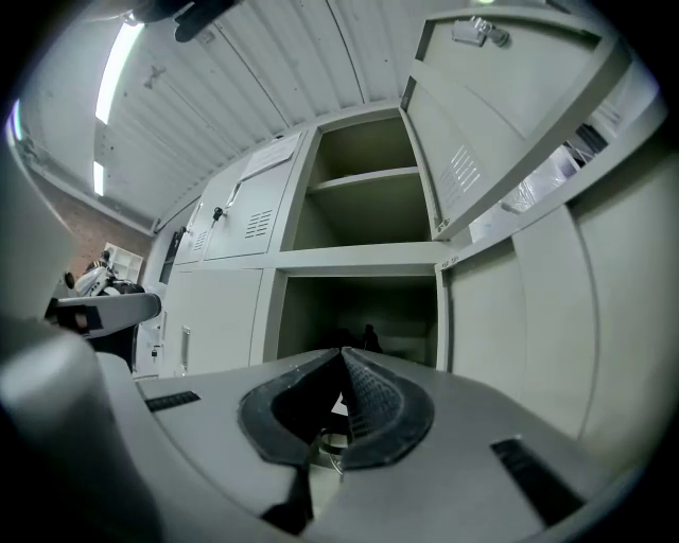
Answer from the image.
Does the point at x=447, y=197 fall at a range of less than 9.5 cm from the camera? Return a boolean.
false
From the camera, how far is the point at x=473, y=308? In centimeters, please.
The depth of the point at x=473, y=308 is 12.8 cm.
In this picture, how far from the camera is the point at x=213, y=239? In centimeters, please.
Seen from the camera, the point at x=213, y=239 lies at a depth of 38.4 cm.
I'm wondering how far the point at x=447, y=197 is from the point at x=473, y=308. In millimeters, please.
The distance separating the point at x=473, y=308 and the point at x=447, y=197 is roughly 141 mm.
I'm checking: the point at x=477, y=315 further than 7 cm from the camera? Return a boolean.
true
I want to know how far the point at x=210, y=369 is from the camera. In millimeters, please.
From the viewpoint of this photo, the point at x=210, y=369 is 241 mm away.
